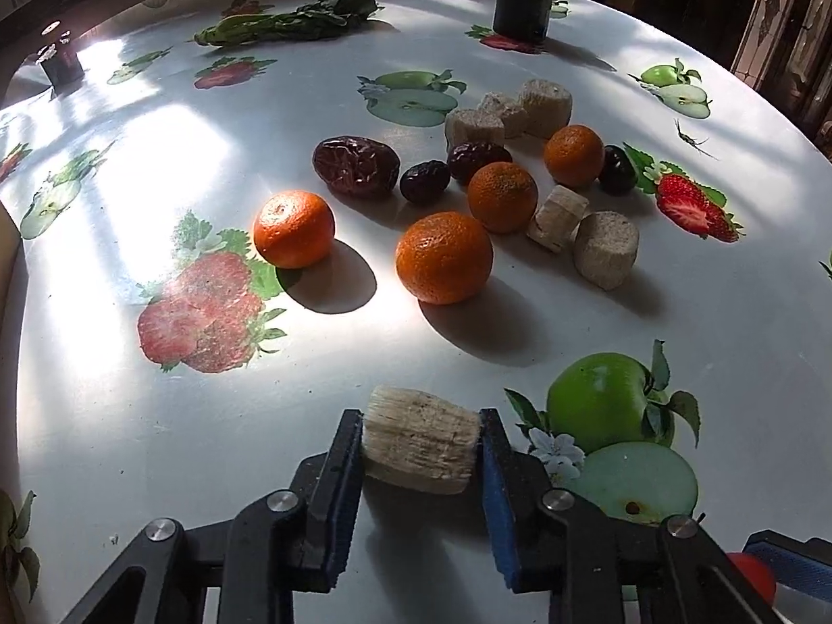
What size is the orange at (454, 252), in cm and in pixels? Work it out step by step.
Actual size ≈ 3.4 cm
Edges: (401, 280), (487, 236)
Apparent size = √((487 − 401)² + (280 − 236)²) = 97 px
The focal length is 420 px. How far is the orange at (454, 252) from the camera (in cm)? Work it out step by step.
Distance from the camera = focal length × actual size / apparent size = 420 × 3.4 / 97 = 14.7 cm
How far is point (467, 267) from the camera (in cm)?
14.0
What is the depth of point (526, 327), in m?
0.153
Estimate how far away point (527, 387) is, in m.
0.139
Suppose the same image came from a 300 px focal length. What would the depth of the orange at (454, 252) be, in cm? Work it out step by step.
Distance from the camera = focal length × actual size / apparent size = 300 × 3.4 / 97 = 10.5 cm
